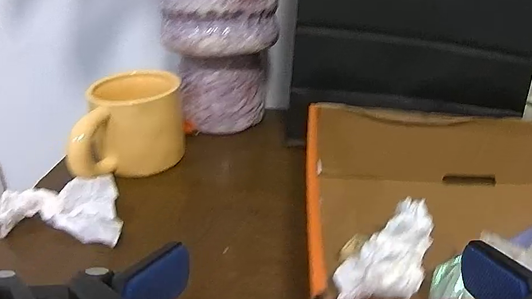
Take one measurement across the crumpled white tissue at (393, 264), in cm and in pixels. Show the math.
True size ~ 4.5 cm
Edge pixels: (367, 238), (418, 289)
Apparent size = sqrt((418 - 367)**2 + (289 - 238)**2) = 72 px
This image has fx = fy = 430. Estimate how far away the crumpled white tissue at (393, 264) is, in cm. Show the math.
Distance = focal length * true size / apparent size = 430 * 4.5 / 72 = 26.9 cm
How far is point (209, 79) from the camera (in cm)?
44.2
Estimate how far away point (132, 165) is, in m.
0.369
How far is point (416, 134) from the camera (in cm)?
39.1
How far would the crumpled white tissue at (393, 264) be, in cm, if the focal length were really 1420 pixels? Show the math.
Distance = focal length * true size / apparent size = 1420 * 4.5 / 72 = 88.8 cm
